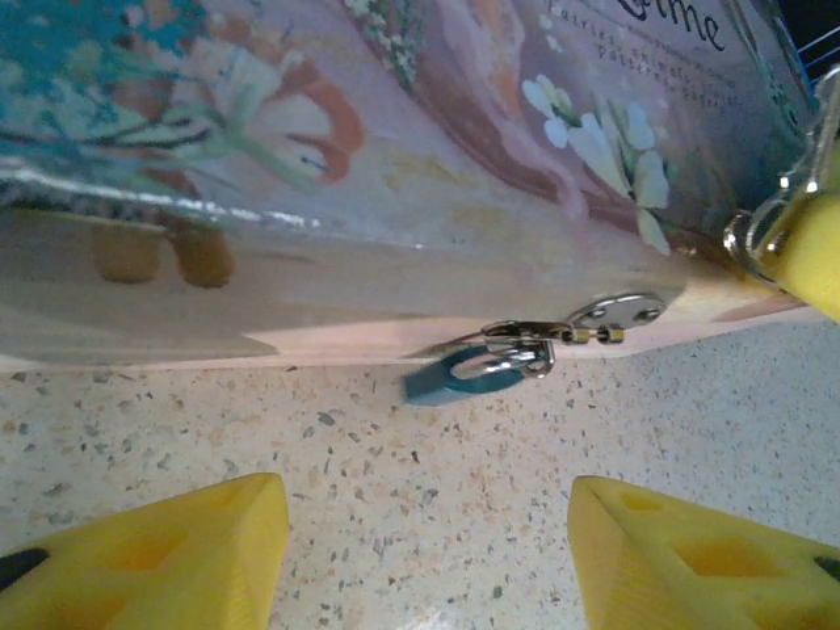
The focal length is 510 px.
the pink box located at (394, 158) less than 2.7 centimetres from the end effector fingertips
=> No
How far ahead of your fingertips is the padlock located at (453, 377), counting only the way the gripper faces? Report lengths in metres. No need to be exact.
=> 0.03 metres
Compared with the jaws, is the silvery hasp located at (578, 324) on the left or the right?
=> Right
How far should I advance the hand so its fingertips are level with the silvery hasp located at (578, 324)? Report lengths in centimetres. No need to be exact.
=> 2 centimetres
